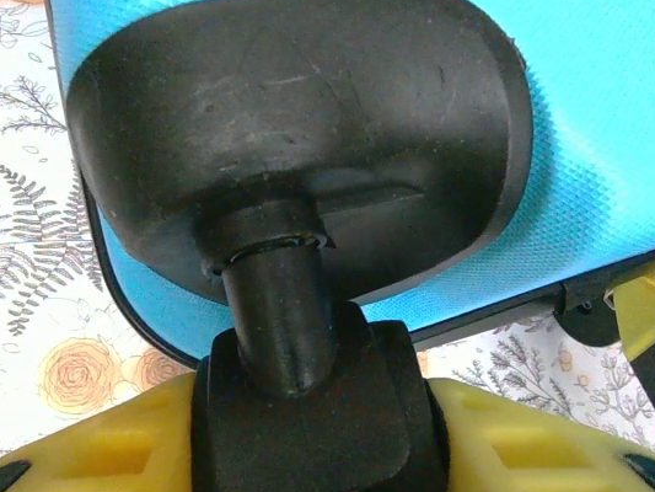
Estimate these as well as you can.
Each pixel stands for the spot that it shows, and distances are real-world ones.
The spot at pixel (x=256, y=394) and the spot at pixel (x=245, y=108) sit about 1.6 inches from each other.
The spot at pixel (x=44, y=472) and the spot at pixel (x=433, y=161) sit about 2.7 inches from each other.
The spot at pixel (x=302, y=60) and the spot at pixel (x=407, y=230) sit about 1.3 inches from each other.
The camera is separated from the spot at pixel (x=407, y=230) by 3.2 inches.
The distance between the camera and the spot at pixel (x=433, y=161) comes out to 2.8 inches.
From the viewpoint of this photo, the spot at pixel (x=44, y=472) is 2.4 inches away.
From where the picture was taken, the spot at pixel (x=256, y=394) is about 2.8 inches away.
